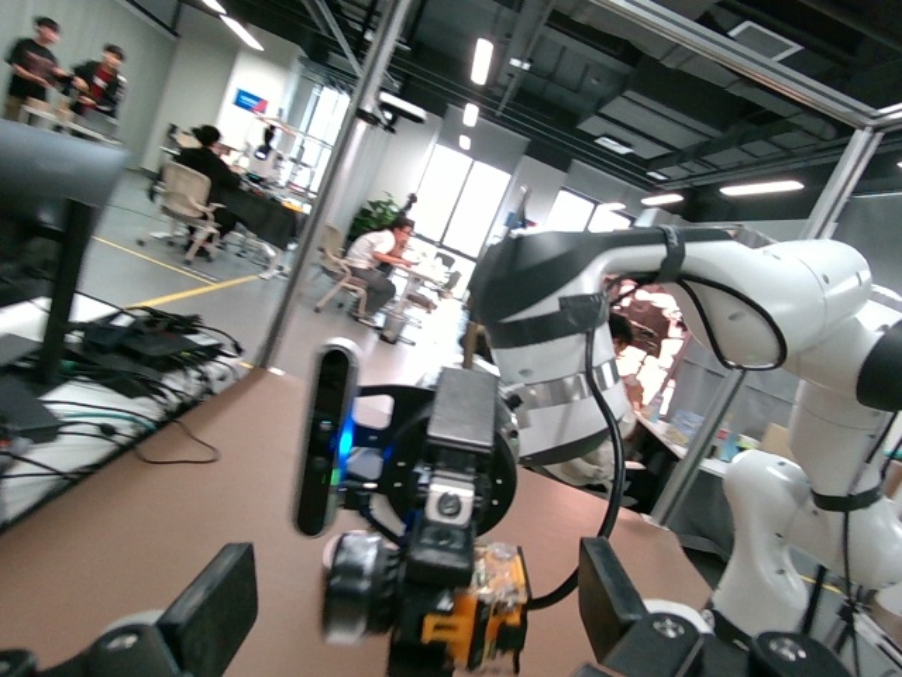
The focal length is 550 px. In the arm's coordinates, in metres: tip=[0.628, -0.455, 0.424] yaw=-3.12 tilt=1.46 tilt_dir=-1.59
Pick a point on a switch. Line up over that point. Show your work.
Switch: pixel (478, 611)
Spot straight below the gripper: below the picture
Gap right in the picture ≈ 0.039 m
Gap up in the picture ≈ 0.046 m
Picture right, in the arm's axes = (cos(yaw), sin(yaw)) = (cos(-3.12), sin(-3.12)) = (-1.000, -0.022)
Picture up, in the arm's axes = (-sin(yaw), cos(yaw)) = (0.022, -1.000)
Move = gap right * picture right + gap up * picture up = 0.039 * (-1.000, -0.022) + 0.046 * (0.022, -1.000) = (-0.038, -0.047) m
Goal = tip + move = (0.628, -0.455) + (-0.038, -0.047) = (0.590, -0.502) m
Length of the move = sqrt((-0.038)^2 + (-0.047)^2) = 0.060 m
Lined up before moving (within 0.02 m)? 0.060 >= 0.02, so no
